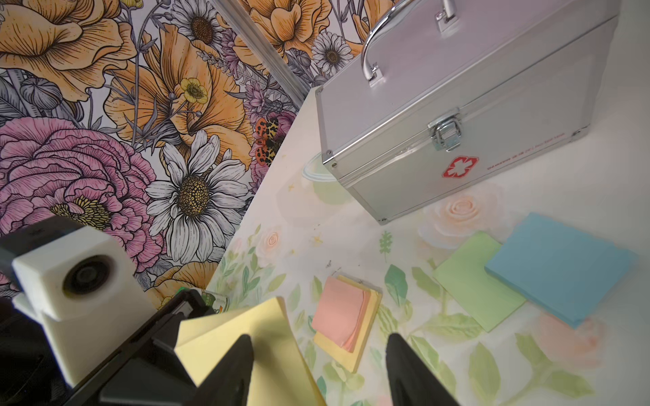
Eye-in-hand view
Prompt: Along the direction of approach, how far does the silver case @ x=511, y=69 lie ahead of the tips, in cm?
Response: ~17.2 cm

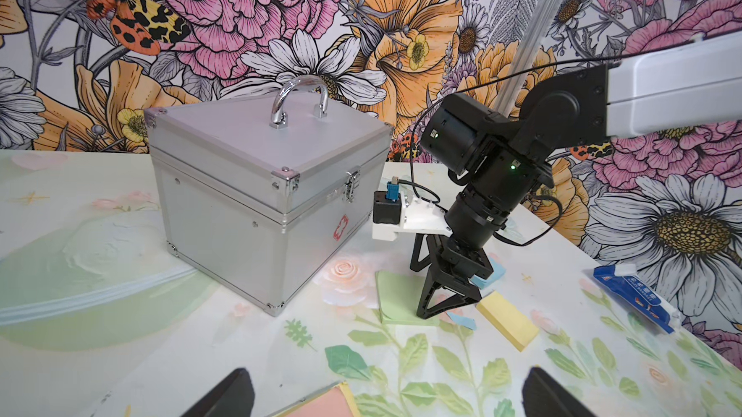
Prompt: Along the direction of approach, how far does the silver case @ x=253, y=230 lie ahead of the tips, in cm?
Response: ~16.9 cm

